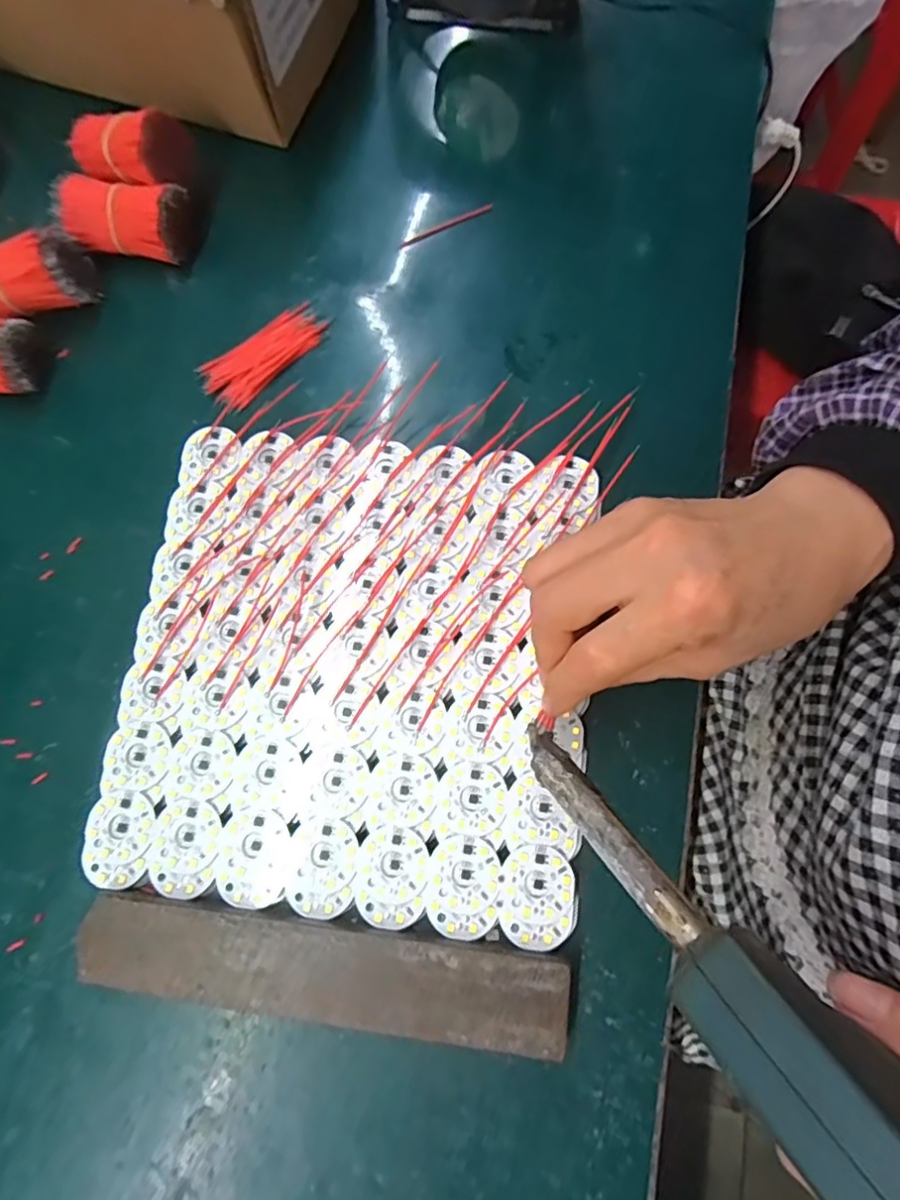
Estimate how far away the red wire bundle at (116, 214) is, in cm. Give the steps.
Opposite edges: (54, 212), (197, 228)
Real size: about 8.2 cm
Apparent size = sqrt((197 - 54)^2 + (228 - 212)^2) = 144 px
Focal length: about 590 px
Depth = focal length * real size / apparent size = 590 * 8.2 / 144 = 33.6 cm
